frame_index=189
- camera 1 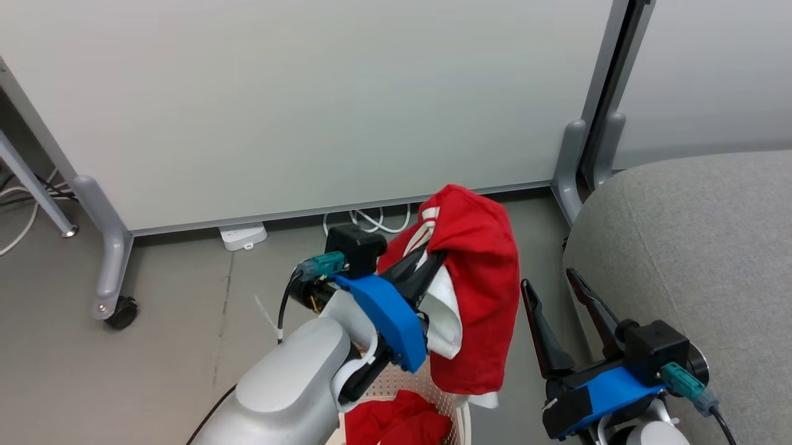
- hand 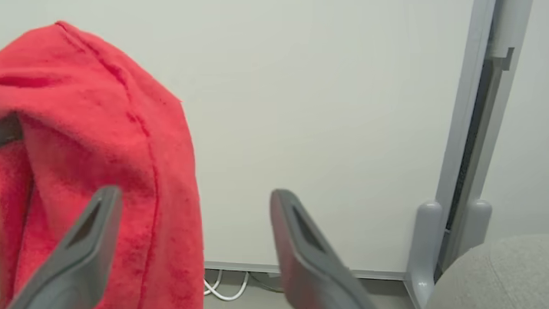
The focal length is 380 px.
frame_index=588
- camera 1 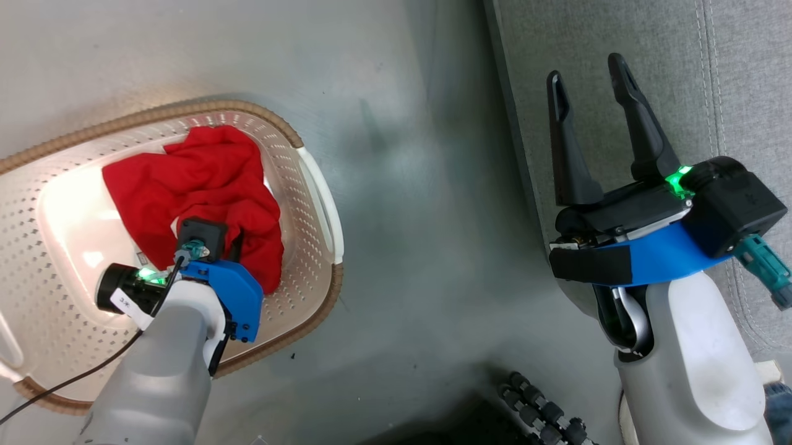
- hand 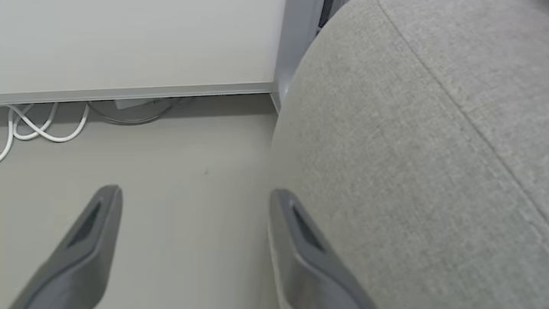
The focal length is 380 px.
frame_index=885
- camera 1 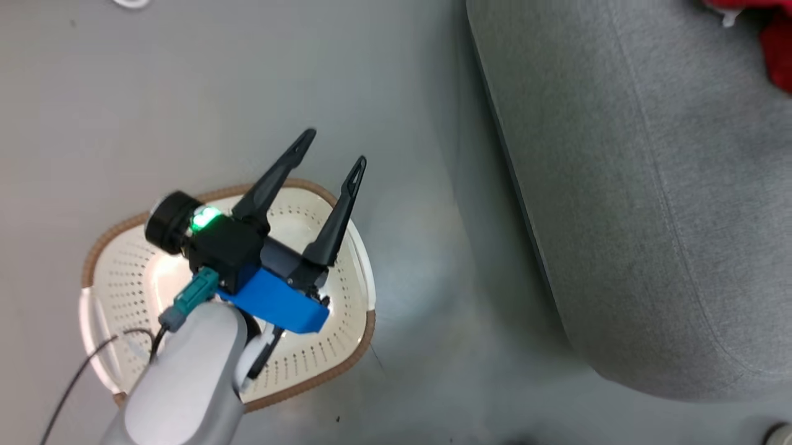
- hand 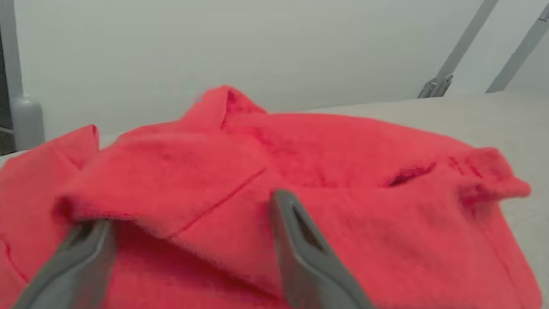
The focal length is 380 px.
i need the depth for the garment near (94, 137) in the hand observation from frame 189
Looking through the camera, the garment near (94, 137) in the hand observation from frame 189 is about 11.5 cm away.

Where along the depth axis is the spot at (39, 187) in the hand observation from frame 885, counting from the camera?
The camera's distance to the spot at (39, 187) in the hand observation from frame 885 comes out to 12.5 cm.

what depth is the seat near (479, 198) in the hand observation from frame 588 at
The camera is separated from the seat near (479, 198) in the hand observation from frame 588 by 14.6 cm.

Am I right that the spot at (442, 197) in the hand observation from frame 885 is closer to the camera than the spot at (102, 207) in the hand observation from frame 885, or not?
No.

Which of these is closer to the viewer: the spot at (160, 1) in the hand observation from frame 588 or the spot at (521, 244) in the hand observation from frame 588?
Of the spot at (521, 244) in the hand observation from frame 588 and the spot at (160, 1) in the hand observation from frame 588, the one nearer the lens is the spot at (521, 244) in the hand observation from frame 588.

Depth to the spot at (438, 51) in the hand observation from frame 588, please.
The photo places the spot at (438, 51) in the hand observation from frame 588 at a depth of 20.0 cm.

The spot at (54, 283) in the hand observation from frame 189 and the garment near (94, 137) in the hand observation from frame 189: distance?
The Euclidean distance from the spot at (54, 283) in the hand observation from frame 189 to the garment near (94, 137) in the hand observation from frame 189 measures 6.3 cm.

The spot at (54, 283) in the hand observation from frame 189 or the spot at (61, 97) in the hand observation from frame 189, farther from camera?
Of the spot at (54, 283) in the hand observation from frame 189 and the spot at (61, 97) in the hand observation from frame 189, the one with the larger depth is the spot at (61, 97) in the hand observation from frame 189.

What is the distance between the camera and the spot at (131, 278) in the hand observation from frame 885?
The estimated depth of the spot at (131, 278) in the hand observation from frame 885 from the camera is 9.8 cm.

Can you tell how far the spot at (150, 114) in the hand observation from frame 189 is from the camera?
The spot at (150, 114) in the hand observation from frame 189 lies at roughly 13.2 cm from the camera.

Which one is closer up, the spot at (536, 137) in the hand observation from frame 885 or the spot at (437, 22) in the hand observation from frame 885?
Comparing how far the spot at (536, 137) in the hand observation from frame 885 and the spot at (437, 22) in the hand observation from frame 885 are from the camera, the nearer is the spot at (536, 137) in the hand observation from frame 885.

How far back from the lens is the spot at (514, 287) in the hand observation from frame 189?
The spot at (514, 287) in the hand observation from frame 189 appears at a camera distance of 38.7 cm.

